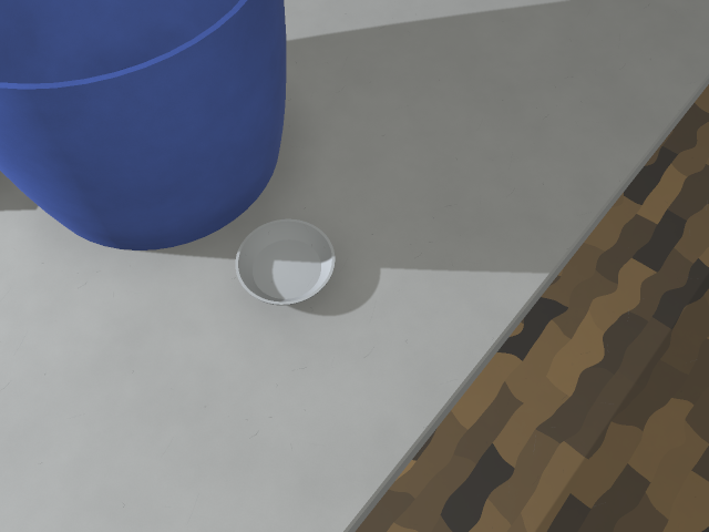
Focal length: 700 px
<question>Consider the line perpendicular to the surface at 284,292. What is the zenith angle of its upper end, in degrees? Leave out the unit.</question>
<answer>0</answer>
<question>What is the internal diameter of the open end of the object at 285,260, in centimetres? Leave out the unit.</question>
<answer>6.9</answer>
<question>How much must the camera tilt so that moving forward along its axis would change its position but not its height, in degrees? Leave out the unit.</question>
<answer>59</answer>
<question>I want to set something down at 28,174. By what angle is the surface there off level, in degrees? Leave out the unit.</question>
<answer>85</answer>
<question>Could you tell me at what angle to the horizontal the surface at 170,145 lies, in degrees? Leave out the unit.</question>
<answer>87</answer>
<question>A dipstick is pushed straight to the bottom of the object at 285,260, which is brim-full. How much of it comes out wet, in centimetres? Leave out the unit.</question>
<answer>1.2</answer>
